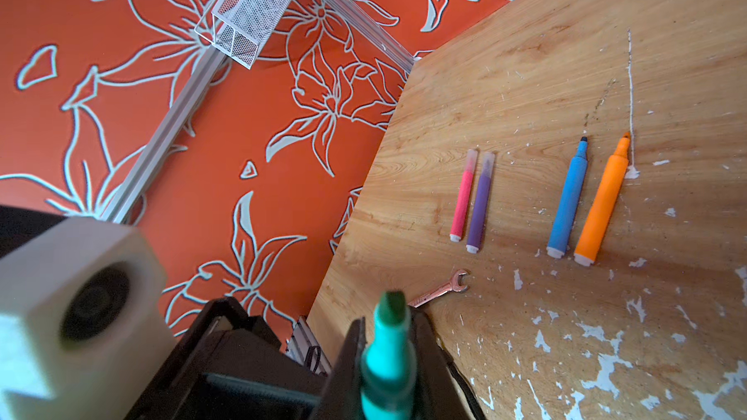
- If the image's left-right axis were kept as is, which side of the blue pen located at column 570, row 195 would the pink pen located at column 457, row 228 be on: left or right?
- Left.
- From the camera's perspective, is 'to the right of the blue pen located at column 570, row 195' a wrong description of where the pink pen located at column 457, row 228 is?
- Yes.
